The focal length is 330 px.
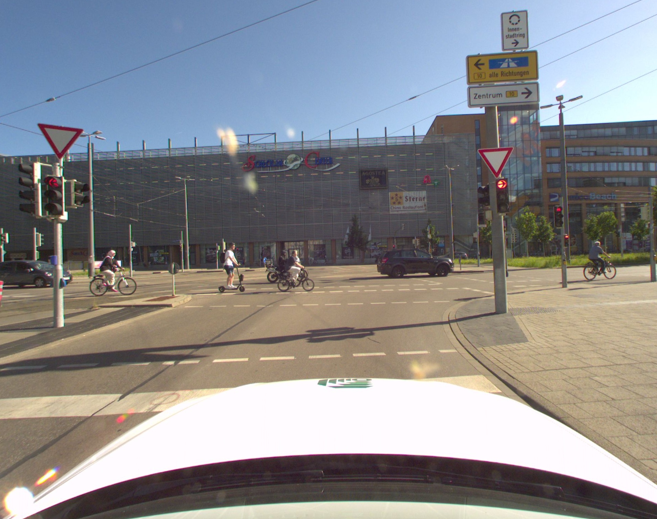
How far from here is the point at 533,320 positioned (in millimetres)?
6680

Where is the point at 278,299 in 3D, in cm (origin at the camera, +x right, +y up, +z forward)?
(-171, -135, 1154)

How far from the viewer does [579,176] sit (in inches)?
2535

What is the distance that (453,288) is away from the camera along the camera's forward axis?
13464 mm

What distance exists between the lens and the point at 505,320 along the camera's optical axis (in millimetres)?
6903

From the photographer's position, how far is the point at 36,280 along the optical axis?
18584 mm

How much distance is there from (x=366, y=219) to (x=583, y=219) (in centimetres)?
4421

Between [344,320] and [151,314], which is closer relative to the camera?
[344,320]

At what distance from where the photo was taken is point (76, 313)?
899 centimetres

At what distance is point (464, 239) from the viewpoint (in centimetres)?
6247

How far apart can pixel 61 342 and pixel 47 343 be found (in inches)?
9.3

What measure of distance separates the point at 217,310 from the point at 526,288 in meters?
11.4

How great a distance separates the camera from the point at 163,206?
2603 inches

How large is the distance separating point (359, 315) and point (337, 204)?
5556cm

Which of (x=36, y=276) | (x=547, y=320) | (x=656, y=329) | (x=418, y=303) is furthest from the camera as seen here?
(x=36, y=276)

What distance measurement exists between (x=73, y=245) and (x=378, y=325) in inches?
3119

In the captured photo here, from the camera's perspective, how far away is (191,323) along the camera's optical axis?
7550 millimetres

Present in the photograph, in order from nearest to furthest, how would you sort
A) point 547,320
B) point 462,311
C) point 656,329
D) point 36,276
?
1. point 656,329
2. point 547,320
3. point 462,311
4. point 36,276

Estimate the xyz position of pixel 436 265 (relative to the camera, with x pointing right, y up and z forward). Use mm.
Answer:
(6373, -360, 19275)

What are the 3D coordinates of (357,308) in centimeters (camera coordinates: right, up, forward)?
(83, -136, 923)

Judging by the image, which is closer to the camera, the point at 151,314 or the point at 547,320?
the point at 547,320

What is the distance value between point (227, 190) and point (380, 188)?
29.3 meters

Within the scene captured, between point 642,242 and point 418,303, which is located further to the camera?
point 642,242
